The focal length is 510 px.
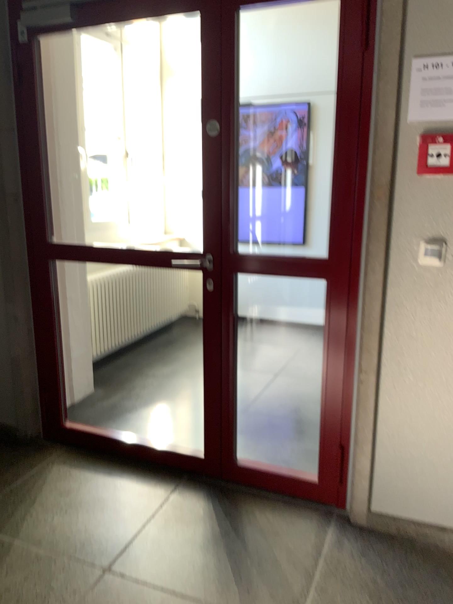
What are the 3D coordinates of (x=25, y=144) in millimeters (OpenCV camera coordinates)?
(-978, -759, 2463)

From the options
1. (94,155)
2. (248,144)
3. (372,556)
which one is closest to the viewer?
(372,556)

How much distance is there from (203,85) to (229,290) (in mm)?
848

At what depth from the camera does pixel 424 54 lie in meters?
1.70

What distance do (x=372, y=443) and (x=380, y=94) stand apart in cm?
133

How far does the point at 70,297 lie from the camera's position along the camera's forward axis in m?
3.06

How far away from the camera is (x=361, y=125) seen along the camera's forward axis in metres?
1.87

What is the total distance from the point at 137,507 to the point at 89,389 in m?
1.36

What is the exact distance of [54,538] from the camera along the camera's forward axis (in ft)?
6.71

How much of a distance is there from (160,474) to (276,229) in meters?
2.91

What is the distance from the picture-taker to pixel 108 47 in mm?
4273

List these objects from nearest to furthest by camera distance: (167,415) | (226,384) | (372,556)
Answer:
1. (372,556)
2. (226,384)
3. (167,415)

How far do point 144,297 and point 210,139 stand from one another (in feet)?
8.42

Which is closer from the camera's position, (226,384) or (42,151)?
(226,384)

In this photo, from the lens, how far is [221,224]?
2.15m

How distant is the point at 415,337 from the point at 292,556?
959 millimetres

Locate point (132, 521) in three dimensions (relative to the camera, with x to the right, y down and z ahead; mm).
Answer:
(-403, 934, 2143)

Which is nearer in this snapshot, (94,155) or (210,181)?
(210,181)

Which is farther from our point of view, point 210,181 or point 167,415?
point 167,415

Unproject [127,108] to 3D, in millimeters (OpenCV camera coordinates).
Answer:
(-885, -1696, 4488)

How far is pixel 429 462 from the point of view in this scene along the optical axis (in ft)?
6.50

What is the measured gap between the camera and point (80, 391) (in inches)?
130

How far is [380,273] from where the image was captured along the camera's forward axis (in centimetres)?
188
